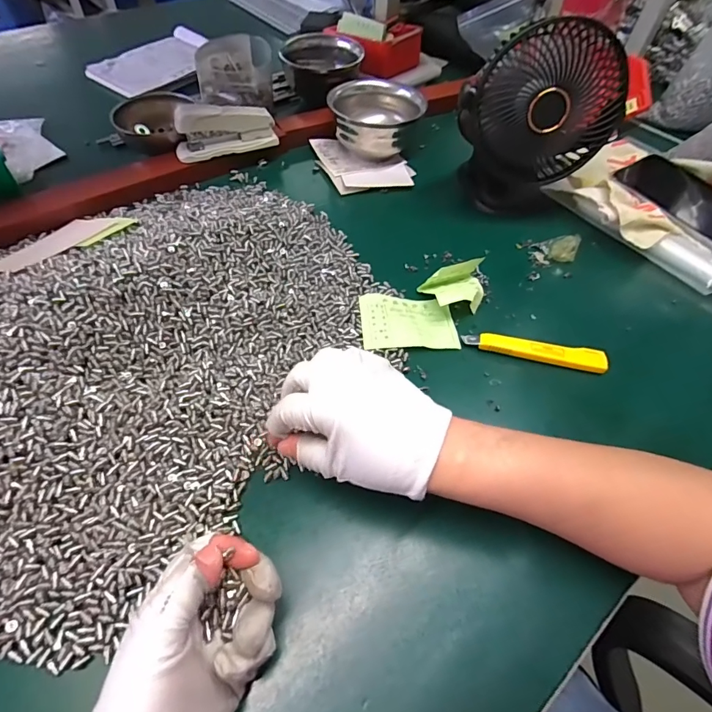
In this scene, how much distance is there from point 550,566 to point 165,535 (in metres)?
0.262

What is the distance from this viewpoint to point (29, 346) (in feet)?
1.084

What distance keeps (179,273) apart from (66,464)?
187 millimetres

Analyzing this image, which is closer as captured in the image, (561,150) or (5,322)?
(5,322)

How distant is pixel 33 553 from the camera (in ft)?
0.919

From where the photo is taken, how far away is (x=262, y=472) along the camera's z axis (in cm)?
32.6

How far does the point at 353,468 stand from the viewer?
0.275m

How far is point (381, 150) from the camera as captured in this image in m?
0.573

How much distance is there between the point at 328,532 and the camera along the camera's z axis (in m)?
0.306

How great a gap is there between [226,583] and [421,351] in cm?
24.8

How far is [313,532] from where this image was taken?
1.005ft

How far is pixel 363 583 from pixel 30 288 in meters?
0.355

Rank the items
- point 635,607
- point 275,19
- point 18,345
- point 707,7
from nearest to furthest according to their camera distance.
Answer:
1. point 18,345
2. point 635,607
3. point 707,7
4. point 275,19

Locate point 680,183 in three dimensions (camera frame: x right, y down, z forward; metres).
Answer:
(0.411, -0.219, 0.553)

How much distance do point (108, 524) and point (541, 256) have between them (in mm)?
483

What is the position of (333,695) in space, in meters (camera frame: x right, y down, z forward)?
(-0.013, 0.198, 0.249)

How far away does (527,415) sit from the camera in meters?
0.371

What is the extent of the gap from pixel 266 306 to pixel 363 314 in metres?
0.093

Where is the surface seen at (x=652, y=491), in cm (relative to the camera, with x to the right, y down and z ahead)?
(18.1, 8.3, 26.4)

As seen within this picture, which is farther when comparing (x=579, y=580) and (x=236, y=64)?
(x=236, y=64)

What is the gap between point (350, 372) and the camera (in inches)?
11.31

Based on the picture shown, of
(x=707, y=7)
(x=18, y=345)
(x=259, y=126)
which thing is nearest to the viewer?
(x=18, y=345)

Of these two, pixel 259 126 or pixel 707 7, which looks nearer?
pixel 259 126
